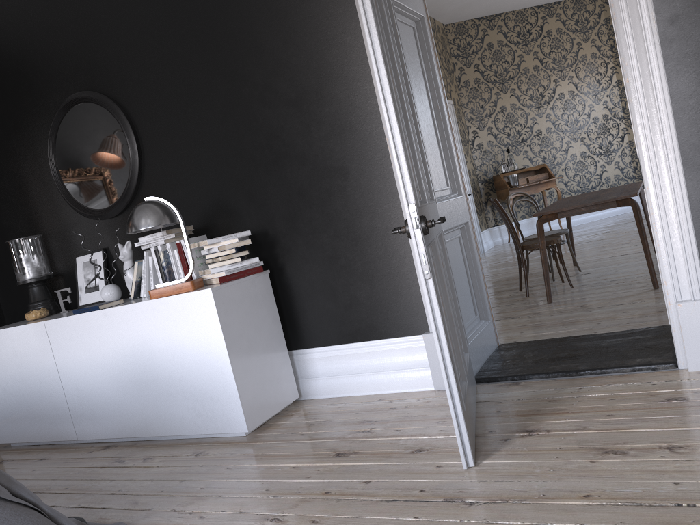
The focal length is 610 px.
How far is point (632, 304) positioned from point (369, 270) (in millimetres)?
2105

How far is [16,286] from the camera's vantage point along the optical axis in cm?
513

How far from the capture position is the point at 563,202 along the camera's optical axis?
5784 millimetres

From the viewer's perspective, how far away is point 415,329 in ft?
11.6

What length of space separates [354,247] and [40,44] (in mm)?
2897

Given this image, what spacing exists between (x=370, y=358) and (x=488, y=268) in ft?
15.6

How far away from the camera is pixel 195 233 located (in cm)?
415

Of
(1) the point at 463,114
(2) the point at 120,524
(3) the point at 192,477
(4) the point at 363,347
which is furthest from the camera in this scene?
(1) the point at 463,114

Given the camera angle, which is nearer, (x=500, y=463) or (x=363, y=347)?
(x=500, y=463)

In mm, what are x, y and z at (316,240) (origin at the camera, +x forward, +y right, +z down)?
(3733, -204, -207)

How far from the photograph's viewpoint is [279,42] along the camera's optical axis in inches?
141

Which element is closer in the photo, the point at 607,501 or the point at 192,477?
the point at 607,501

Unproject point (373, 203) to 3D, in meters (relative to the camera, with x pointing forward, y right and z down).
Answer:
(3.51, 0.14, -0.41)

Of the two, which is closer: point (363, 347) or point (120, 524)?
point (120, 524)

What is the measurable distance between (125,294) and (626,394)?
11.4ft

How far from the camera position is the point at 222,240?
11.9 ft

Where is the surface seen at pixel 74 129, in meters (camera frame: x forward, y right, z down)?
(4.43, -2.01, -1.06)

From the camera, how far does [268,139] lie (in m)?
3.75

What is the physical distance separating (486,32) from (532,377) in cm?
869

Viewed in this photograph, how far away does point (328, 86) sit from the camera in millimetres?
3501

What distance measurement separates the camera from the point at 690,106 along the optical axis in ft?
8.95

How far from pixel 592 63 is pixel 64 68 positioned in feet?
30.4

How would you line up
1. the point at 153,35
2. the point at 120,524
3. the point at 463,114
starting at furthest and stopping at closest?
1. the point at 463,114
2. the point at 153,35
3. the point at 120,524
